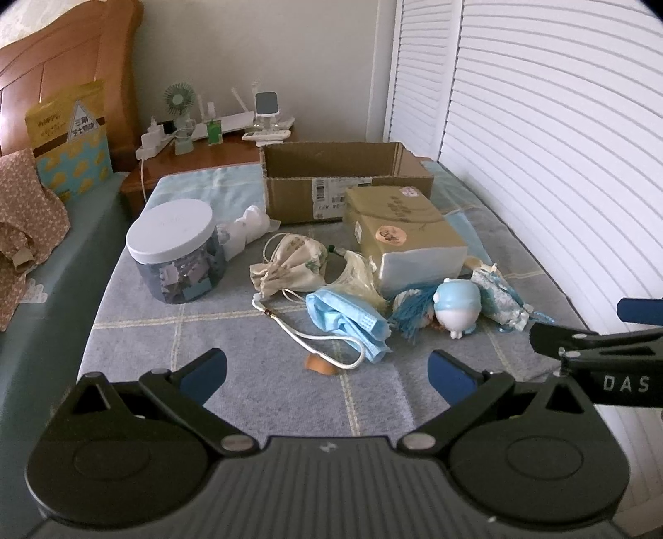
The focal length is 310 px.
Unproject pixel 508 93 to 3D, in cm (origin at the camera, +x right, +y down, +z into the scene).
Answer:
(29.2, -29.9, 37.1)

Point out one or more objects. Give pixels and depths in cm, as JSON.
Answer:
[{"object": "blue-and-white plush toy", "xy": [458, 307], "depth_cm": 25.7}, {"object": "tissue pack", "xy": [406, 232], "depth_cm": 29.1}, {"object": "grey checked blanket", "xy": [207, 332], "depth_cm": 27.3}, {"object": "crumpled blue face mask", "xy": [348, 324], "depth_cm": 25.2}, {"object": "open cardboard box", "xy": [344, 183], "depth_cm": 36.5}, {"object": "blue tassel", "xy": [410, 311], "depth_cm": 27.1}]

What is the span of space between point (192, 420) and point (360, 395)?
7.35 inches

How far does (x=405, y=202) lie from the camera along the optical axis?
0.335 m

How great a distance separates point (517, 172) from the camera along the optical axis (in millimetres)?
401

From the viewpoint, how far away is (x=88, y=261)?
1.743ft

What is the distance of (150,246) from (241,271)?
109 millimetres

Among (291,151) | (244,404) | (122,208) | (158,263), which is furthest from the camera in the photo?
(122,208)

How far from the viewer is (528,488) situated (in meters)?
0.038

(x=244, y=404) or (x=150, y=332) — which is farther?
(x=150, y=332)

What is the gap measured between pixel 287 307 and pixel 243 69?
924mm

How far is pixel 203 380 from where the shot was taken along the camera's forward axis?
10.7cm

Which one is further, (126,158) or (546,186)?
(126,158)

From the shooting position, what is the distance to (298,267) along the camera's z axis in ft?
0.967

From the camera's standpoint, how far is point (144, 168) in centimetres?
69.5

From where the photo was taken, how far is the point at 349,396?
0.233 m

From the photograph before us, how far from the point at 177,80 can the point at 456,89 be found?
86.5cm

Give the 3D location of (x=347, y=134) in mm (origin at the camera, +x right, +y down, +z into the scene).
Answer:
(70, -535, 1061)
